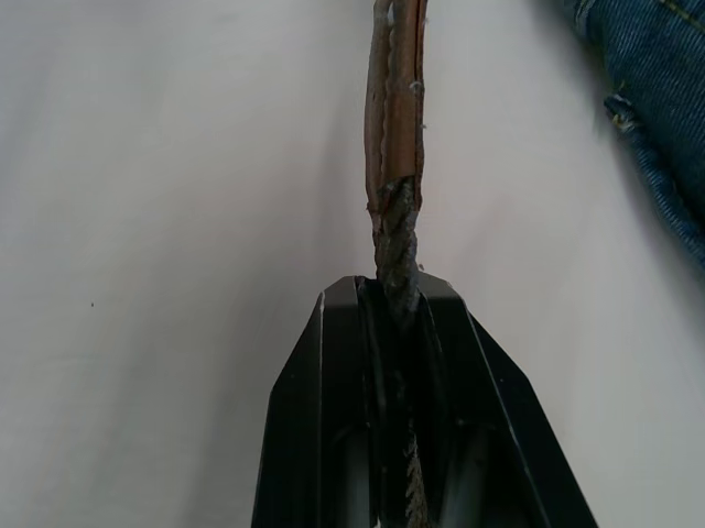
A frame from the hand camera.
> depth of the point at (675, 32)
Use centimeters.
13.8 centimeters
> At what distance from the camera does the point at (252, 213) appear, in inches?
5.5 inches
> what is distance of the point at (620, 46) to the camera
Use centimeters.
15.0 centimeters
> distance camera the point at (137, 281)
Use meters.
0.138 meters
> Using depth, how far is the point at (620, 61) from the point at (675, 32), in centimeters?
1.7 centimeters
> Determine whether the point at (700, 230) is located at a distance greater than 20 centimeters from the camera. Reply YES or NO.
NO
